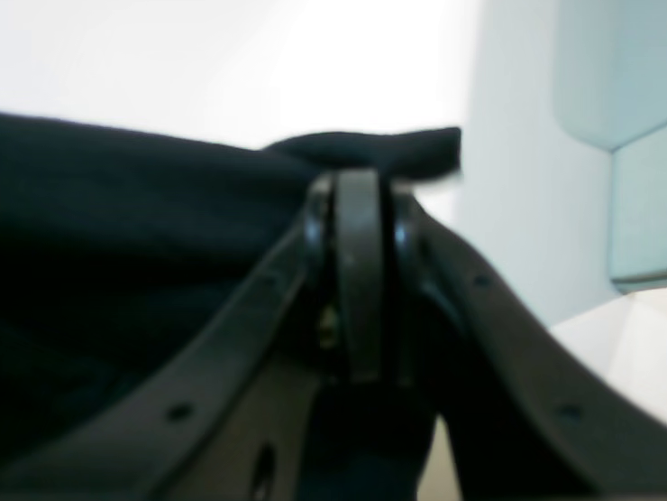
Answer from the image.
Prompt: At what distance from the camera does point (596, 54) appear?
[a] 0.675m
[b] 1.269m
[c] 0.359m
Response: c

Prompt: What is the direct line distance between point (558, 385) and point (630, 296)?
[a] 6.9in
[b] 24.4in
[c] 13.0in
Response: c

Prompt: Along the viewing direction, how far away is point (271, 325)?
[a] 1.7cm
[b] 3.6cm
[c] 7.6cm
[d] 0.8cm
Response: c

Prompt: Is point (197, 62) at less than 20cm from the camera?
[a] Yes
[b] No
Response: b

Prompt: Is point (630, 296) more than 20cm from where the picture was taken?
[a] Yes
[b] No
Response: a

